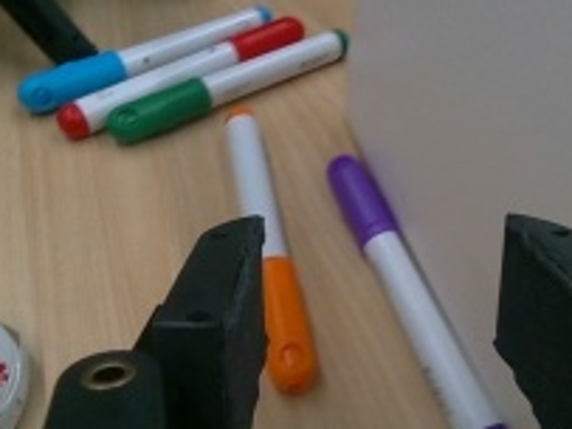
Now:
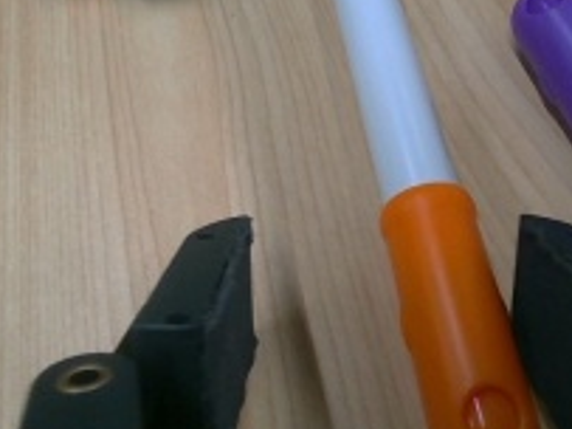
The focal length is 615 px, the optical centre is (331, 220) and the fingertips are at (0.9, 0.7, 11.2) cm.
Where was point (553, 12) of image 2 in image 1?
[345, 169]
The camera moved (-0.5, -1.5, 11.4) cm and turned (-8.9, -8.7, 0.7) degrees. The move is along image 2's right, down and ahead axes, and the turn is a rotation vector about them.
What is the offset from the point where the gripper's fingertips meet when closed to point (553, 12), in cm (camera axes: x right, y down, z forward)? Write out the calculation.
Same point in image 1: (345, 169)
Lens distortion: small
Without the rotation = (345, 169) rotated by (8.9, 8.7, -0.7) degrees = (440, 68)
Shift in x = 440 - 553 = -113 px
Pixels from centre = 440 - 331 = 109 px
Depth = (focal length * move right - pixels from centre * move ahead) / shift = (615 * (-0.5) - 109 * 11.4) / (-113) = (-307.5 - 1242.6) / (-113) = -1550.1 / (-113) = 13.7 cm
Right of the camera = (x - centre x) * depth / focal length = (553 - 331) * 13.7 / 615 = 4.9 cm
Down from the camera = (y - centre y) * depth / focal length = (12 - 220) * 13.7 / 615 = -4.6 cm
Offset = (right, down, depth) - fingertips = (4.9, -4.6, 13.7) - (0.9, 0.7, 11.2) = (4.0, -5.3, 2.5) cm
Is that point where the fingertips would close? no
